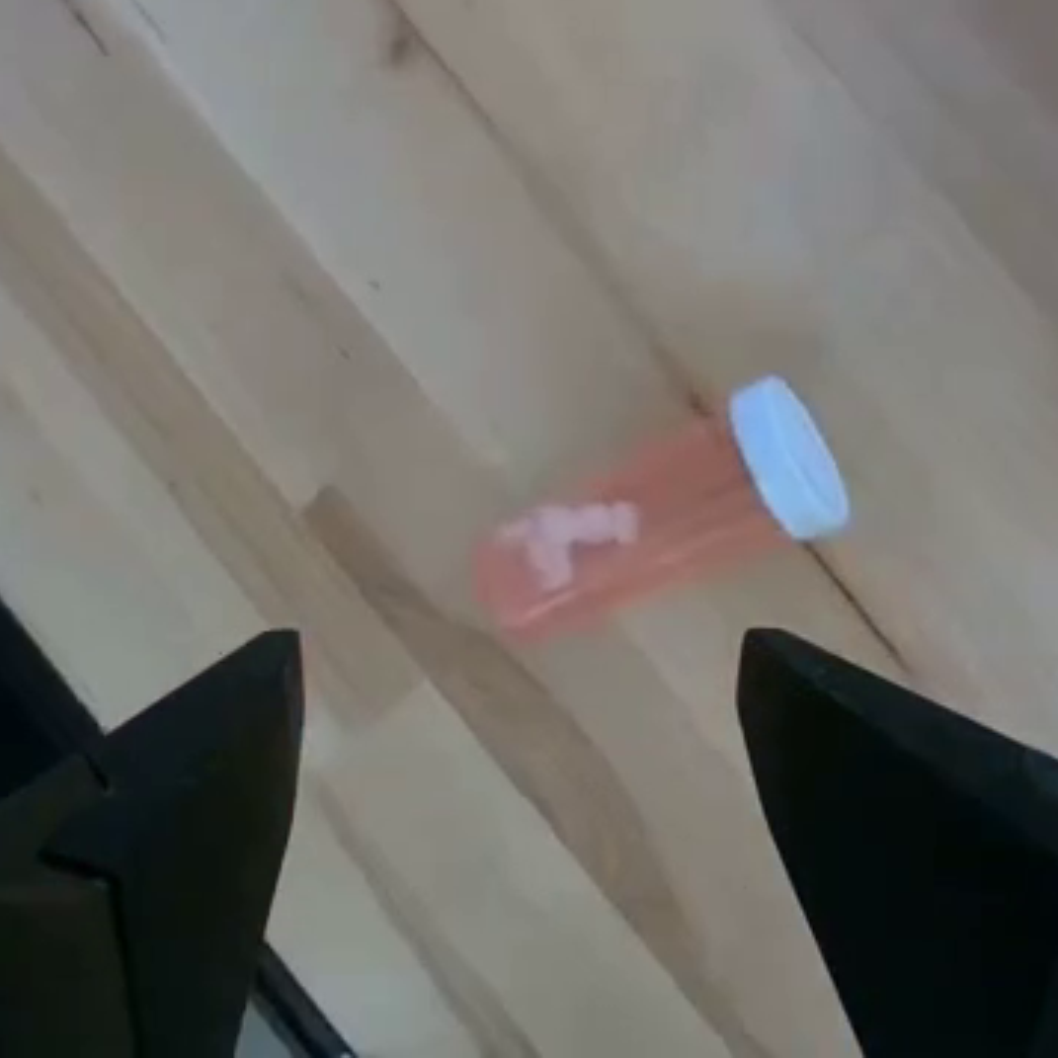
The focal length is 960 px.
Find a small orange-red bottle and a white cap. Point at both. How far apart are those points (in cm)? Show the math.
Small orange-red bottle: pixel (727, 490), depth ≈ 16.8 cm
White cap: pixel (777, 437), depth ≈ 15.1 cm
Offset in the image plane ≈ 0.9 cm
Depth offset = 16.8 − 15.1 = 1.7 cm
Total distance = √(offset in the image plane² + depth offset²) = √(0.9² + 1.7²) = 1.9 cm
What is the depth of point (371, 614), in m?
0.21
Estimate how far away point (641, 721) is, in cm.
19.2
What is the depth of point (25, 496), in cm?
25.0
